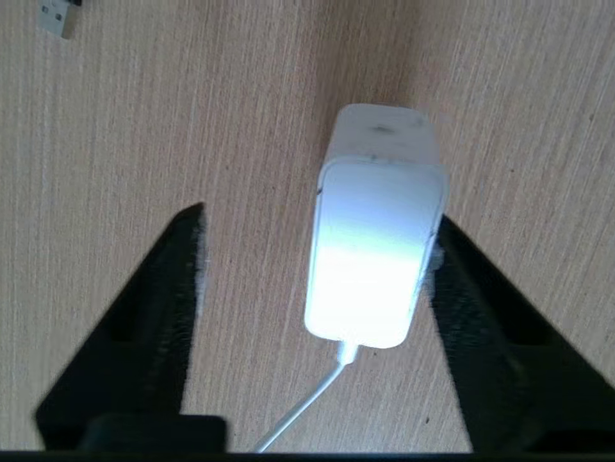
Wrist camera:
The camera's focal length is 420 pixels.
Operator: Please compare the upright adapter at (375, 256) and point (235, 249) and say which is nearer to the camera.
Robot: upright adapter at (375, 256)
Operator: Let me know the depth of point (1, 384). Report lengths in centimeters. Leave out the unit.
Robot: 19.3
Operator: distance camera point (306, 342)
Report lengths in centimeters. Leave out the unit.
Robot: 17.6
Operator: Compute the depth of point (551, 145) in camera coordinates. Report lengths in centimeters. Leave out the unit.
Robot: 15.6
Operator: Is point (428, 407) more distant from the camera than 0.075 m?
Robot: yes
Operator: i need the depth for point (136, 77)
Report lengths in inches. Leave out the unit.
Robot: 6.5
